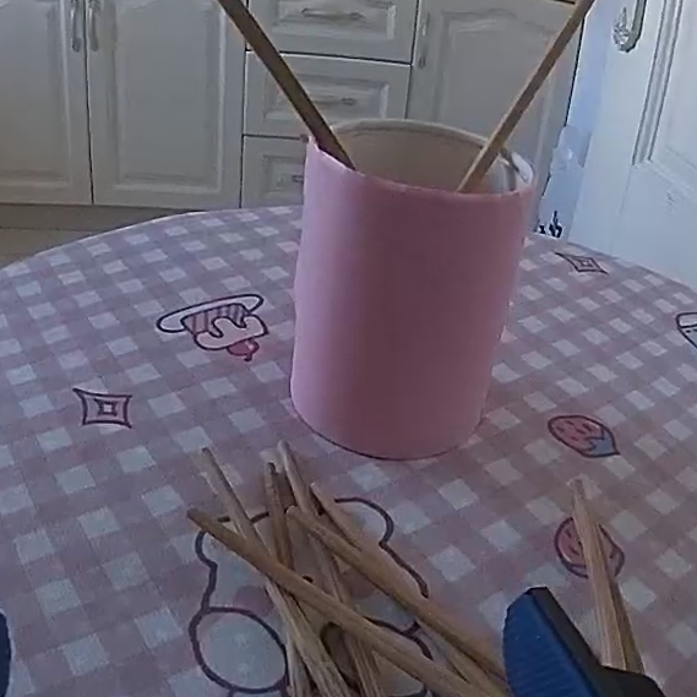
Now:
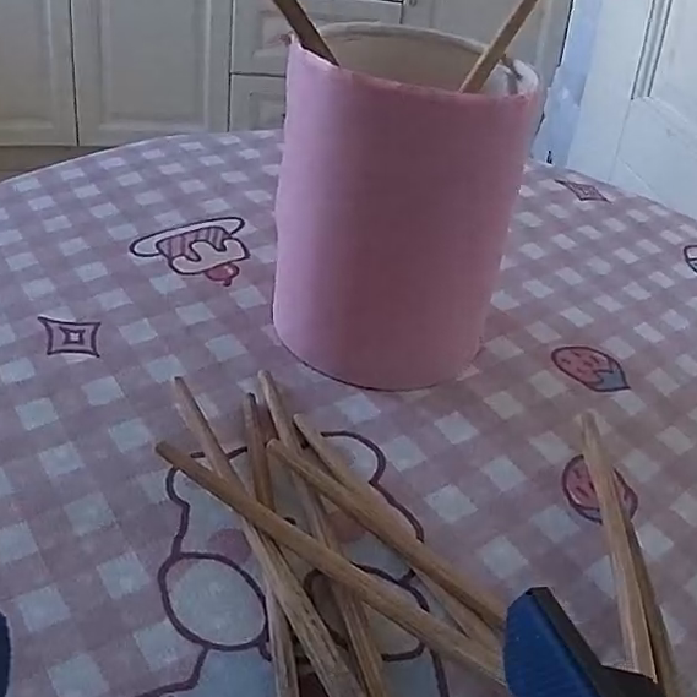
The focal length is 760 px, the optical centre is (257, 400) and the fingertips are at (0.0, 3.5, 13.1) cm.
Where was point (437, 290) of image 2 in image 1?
[441, 368]
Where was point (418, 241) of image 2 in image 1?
[422, 326]
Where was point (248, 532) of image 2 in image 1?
[269, 588]
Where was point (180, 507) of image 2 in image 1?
[209, 566]
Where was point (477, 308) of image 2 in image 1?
[478, 383]
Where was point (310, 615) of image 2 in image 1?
[325, 662]
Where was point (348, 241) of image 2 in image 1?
[359, 326]
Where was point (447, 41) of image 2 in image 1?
[450, 134]
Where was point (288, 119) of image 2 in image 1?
[304, 210]
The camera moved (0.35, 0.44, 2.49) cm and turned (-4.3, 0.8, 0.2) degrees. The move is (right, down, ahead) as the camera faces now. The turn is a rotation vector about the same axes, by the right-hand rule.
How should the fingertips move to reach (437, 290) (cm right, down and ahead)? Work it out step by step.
In image 1: (441, 368)
Lens distortion: too large to triangulate
Estimated depth ≈ 23.5 cm
Right of the camera ≈ 5.7 cm
Down from the camera ≈ -3.5 cm
From the fingertips = (right, down, depth) - fingertips = (5.7, -3.5, 23.5) - (0.0, 3.5, 13.1) = (5.7, -7.0, 10.4) cm
Is that point where the fingertips would close? no
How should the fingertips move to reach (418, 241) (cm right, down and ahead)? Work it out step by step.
In image 1: (422, 326)
Lens distortion: too large to triangulate
Estimated depth ≈ 22.1 cm
Right of the camera ≈ 4.8 cm
Down from the camera ≈ -4.8 cm
From the fingertips = (right, down, depth) - fingertips = (4.8, -4.8, 22.1) - (0.0, 3.5, 13.1) = (4.8, -8.3, 9.0) cm
Is that point where the fingertips would close? no
